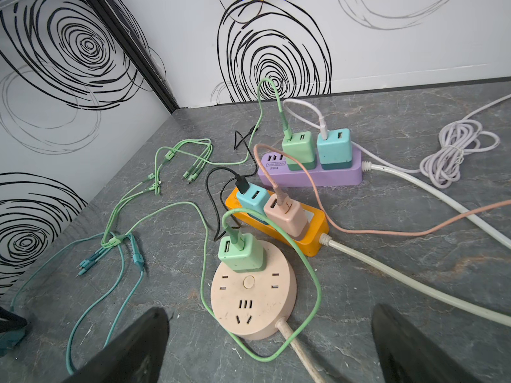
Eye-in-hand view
[request] Pushing the green charger at <240, 250> over toward the purple strip at <321, 175>: right or left, camera view?
[a] right
[b] left
[reply] a
[request] Cropping away the upper part of the picture bit by bit, which of the purple strip at <321, 175> or the round strip at <254, 321> is the last to remain?
[a] the round strip
[b] the purple strip
[reply] a
[request] From the camera's view, to catch the green charger at <240, 250> before it topples sideways into the purple strip at <321, 175>, put the support on its left or right side?
[a] left
[b] right
[reply] b
